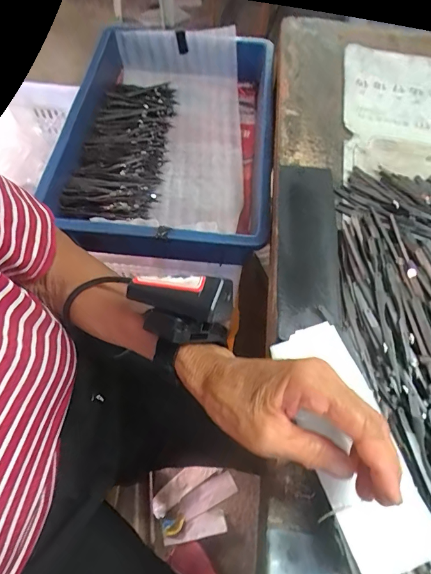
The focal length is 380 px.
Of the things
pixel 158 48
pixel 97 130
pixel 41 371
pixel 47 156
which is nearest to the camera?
pixel 41 371

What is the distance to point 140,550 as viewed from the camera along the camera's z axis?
0.40m

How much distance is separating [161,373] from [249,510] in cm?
58.2

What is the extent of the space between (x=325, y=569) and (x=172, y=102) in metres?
0.63

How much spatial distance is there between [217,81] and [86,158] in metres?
0.29

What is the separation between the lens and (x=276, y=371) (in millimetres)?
222

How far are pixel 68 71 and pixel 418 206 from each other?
1270 millimetres

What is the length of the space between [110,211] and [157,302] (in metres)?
0.27

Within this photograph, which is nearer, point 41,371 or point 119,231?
point 41,371

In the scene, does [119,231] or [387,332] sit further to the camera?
[119,231]

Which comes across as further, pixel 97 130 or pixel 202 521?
pixel 202 521

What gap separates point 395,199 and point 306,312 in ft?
0.54

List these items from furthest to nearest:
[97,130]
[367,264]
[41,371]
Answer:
[97,130], [367,264], [41,371]

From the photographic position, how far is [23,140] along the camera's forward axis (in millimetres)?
712

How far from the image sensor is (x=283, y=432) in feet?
0.69

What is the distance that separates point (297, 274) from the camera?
0.37 m

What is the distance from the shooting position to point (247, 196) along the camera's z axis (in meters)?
0.55

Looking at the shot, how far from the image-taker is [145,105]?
609mm

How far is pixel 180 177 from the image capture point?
570 millimetres

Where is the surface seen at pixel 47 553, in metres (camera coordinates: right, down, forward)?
(-0.147, 0.233, 0.334)

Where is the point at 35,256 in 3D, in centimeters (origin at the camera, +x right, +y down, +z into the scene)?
(-14.0, -2.4, 29.8)

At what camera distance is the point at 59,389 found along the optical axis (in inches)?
11.92

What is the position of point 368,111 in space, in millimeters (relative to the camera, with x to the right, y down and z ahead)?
(191, -219, 476)
